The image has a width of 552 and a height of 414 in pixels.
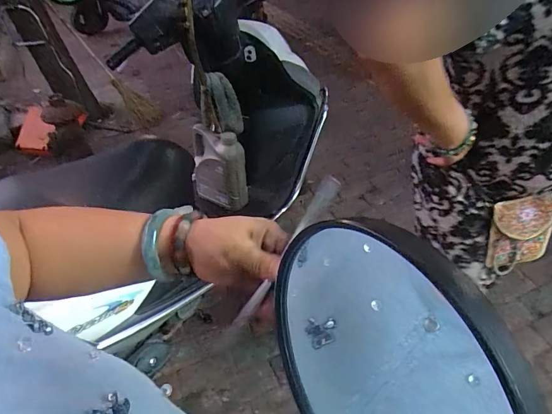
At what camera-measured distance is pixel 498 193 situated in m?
0.704

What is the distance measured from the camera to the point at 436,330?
8.69 inches

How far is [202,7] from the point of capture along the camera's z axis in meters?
1.019

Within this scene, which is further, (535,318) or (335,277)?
(535,318)

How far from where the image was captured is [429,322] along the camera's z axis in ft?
0.733

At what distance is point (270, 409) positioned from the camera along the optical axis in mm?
1246

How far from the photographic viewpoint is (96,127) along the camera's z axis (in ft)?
7.886

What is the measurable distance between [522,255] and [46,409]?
87.1cm

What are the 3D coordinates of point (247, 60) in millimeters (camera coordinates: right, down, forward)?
(-89, -461, 1192)

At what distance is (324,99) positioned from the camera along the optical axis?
1.470 meters

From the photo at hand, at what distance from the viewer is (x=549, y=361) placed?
1.286m

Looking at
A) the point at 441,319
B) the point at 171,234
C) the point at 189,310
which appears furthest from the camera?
the point at 189,310

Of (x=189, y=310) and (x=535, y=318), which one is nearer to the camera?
(x=189, y=310)

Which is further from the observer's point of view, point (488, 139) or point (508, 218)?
point (508, 218)

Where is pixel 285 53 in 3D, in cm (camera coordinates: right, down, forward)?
(3.2, -52.4, 129.1)

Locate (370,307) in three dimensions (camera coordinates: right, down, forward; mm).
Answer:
(62, 66, 247)

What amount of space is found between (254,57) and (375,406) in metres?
1.127

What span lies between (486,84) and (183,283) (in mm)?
824

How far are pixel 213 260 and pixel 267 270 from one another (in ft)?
0.172

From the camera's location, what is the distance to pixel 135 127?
256.8cm

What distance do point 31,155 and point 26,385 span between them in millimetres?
2757

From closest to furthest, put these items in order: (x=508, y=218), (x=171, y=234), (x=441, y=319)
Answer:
(x=441, y=319) → (x=171, y=234) → (x=508, y=218)

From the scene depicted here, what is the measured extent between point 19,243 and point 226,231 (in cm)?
19.2
